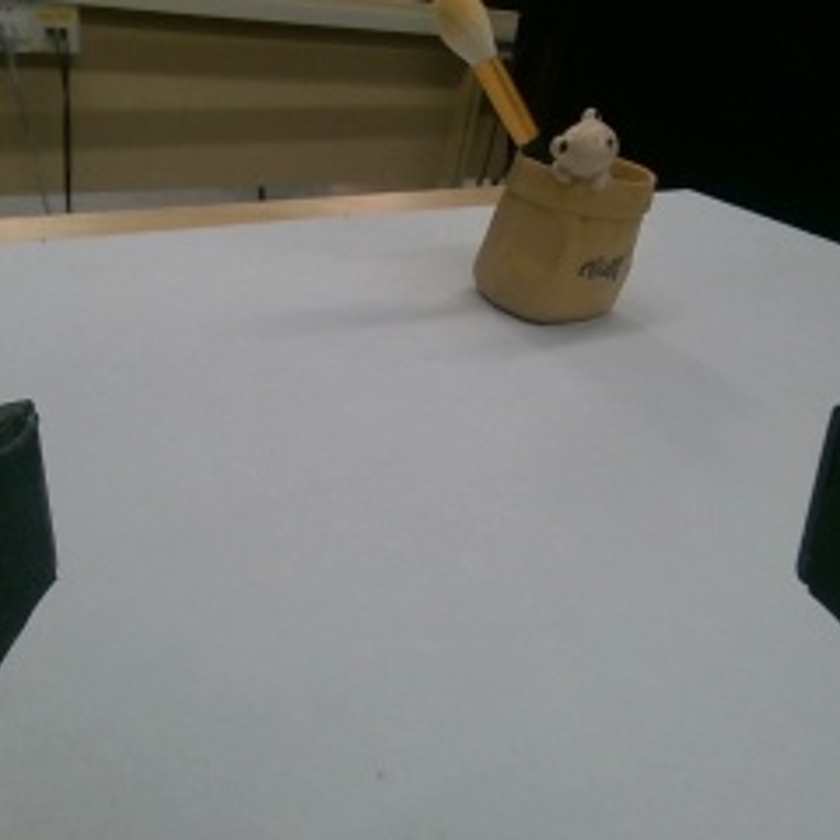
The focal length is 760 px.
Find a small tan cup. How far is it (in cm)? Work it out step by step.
Location: (554, 257)
Endpoints: (532, 321), (583, 183)
Span in pixels = √((583 − 532)² + (321 − 183)²) = 147 px
Physical span ≈ 7.3 cm
Depth = focal length × physical span / span in pixels = 760 × 7.3 / 147 = 37.7 cm
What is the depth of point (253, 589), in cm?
22.0
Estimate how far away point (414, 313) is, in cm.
40.1
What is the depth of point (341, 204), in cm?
61.6
